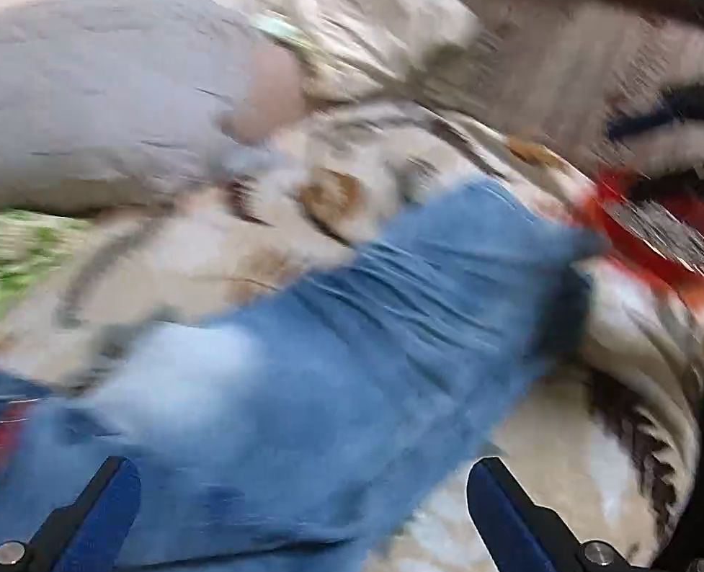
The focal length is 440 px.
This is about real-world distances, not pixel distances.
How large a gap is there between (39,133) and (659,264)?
67.9 cm

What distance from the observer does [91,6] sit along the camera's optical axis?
46.3 cm

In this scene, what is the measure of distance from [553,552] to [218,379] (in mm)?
200

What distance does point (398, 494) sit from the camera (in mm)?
211

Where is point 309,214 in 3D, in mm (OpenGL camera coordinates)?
(-46, 80, -485)

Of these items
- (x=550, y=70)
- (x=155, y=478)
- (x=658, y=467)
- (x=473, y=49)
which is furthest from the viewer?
(x=473, y=49)

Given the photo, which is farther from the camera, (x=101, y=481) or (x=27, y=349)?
(x=27, y=349)

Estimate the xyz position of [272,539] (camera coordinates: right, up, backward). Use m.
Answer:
(-0.034, -0.114, -0.173)

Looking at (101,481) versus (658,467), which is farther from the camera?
(658,467)

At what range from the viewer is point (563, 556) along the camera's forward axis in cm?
6.6

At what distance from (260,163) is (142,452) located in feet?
1.569

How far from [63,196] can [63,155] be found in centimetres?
5.4

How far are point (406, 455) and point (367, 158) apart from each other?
46.3 centimetres

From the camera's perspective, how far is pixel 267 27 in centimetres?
70.2

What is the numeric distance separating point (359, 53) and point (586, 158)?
0.439 meters

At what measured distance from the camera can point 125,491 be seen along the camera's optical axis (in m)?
0.093

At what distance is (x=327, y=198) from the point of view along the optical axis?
49.9cm

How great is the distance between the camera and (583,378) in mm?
287

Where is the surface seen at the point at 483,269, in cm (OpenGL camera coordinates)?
(9.5, 1.4, -30.9)

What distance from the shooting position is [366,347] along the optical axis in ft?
0.890

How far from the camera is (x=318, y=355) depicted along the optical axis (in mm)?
265

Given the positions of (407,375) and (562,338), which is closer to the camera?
(407,375)

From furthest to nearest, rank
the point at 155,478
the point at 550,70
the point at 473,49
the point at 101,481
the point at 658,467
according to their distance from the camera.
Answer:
the point at 473,49 > the point at 550,70 > the point at 658,467 > the point at 155,478 > the point at 101,481
